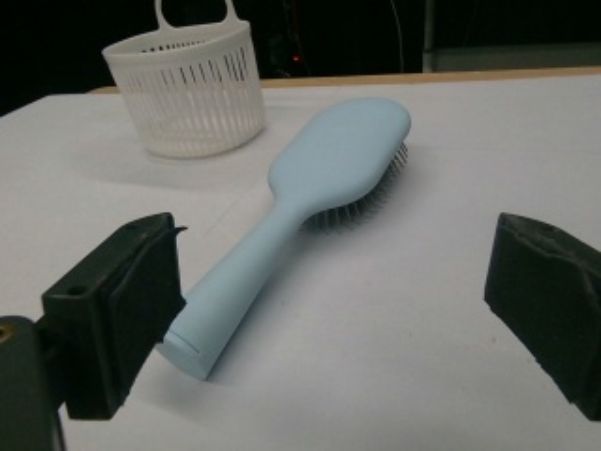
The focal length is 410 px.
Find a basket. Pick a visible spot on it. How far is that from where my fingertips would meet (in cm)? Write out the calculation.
Where the fingertips would meet: at (332, 249), depth ≈ 11.2 cm
Basket: at (184, 74), depth ≈ 31.5 cm
Forward = object depth - fingertip depth = 31.5 - 11.2 = 20.3 cm
Right of the fingertips ≈ -9.8 cm
Down from the fingertips ≈ -12.3 cm
Distance = √(forward² + right² + down²) = √(20.3² + (-9.8)² + (-12.3)²) = 25.7 cm
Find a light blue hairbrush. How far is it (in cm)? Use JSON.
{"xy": [342, 155], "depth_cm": 24.2}
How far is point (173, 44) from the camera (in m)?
0.397
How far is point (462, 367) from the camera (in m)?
0.163
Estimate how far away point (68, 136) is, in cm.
47.7
